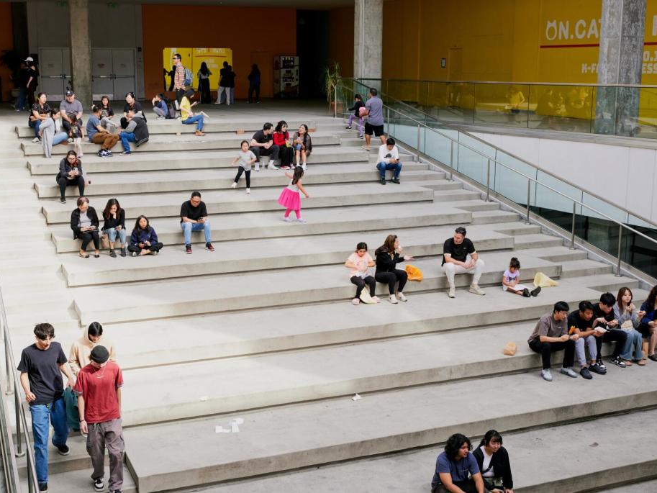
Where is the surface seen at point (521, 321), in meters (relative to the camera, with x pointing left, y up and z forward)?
(-2.90, -1.12, 12.11)

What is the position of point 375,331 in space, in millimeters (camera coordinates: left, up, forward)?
(-652, -1166, 11076)

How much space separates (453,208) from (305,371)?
22.3 ft

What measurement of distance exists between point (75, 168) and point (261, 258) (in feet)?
12.9

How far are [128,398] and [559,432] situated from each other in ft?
16.6

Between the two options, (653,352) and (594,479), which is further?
(653,352)

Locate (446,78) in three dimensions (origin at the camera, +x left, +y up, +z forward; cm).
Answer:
(-393, 561, 2688)

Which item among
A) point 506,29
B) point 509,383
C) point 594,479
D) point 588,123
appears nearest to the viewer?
point 594,479

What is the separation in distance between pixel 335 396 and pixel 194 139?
9017 mm

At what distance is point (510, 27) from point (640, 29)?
796 cm

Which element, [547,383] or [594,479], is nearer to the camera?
[594,479]

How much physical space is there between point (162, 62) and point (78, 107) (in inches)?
559

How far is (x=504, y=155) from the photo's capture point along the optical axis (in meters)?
16.5

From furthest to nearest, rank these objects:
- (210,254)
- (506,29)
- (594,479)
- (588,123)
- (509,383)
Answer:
(506,29), (588,123), (210,254), (509,383), (594,479)

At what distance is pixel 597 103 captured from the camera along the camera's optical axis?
15.7 m

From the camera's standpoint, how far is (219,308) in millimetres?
11301

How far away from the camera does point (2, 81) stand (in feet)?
92.2

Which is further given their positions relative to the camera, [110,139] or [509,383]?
[110,139]

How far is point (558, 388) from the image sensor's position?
10344 millimetres

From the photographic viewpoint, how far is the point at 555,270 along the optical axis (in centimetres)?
1371

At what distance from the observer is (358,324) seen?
11.0m

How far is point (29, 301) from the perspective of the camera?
36.5 ft

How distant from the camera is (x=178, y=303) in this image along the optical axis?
11045 mm
